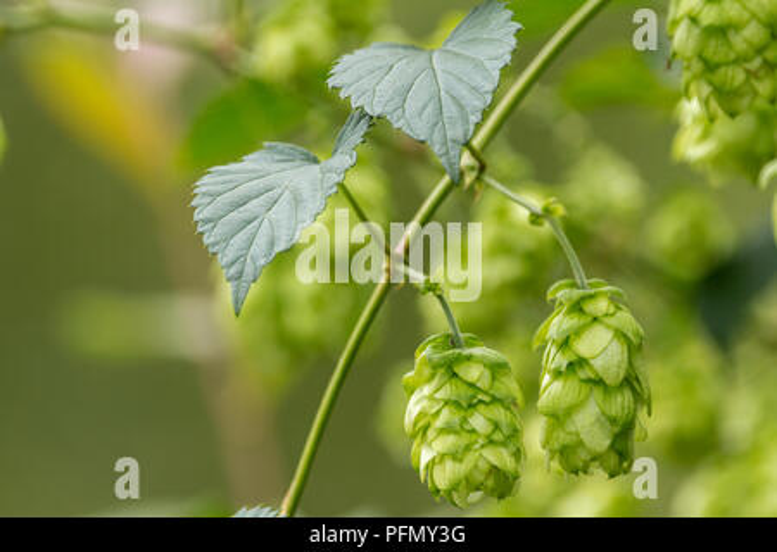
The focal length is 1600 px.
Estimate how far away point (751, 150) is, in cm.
38.3
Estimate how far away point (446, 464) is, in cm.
32.6
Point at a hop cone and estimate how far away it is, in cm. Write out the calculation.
Position in the image: (591, 380)
Edge pixels: (589, 282), (593, 468)
Size in the image = sqrt((593 - 589)^2 + (468 - 282)^2) = 186 px
Physical size ≈ 3.8 cm
Depth = focal length * physical size / size in the image = 1600 * 3.8 / 186 = 32.7 cm
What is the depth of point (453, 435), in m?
0.33
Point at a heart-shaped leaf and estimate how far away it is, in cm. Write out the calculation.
Position in the image: (268, 202)
Edge pixels: (211, 252), (366, 114)
Size in the image = sqrt((366 - 211)^2 + (252 - 114)^2) = 208 px
Physical size ≈ 4.3 cm
Depth = focal length * physical size / size in the image = 1600 * 4.3 / 208 = 33.1 cm
